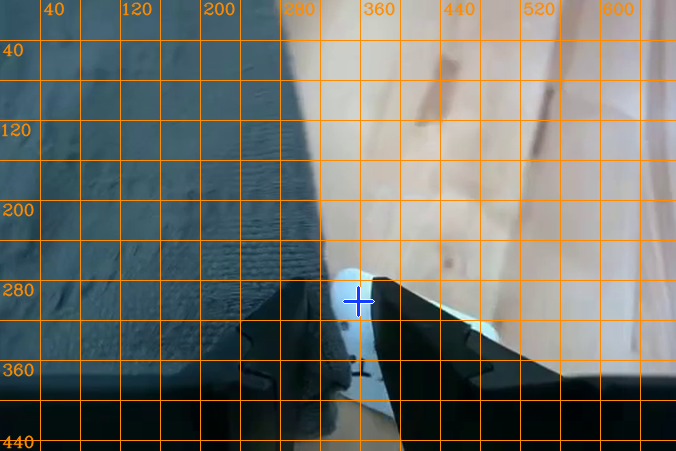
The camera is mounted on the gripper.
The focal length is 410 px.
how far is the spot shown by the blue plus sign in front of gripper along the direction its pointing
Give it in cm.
about 1.0 cm
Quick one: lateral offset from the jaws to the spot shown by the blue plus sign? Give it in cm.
0.5 cm to the right
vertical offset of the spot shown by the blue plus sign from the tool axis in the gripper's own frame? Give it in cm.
0.6 cm down
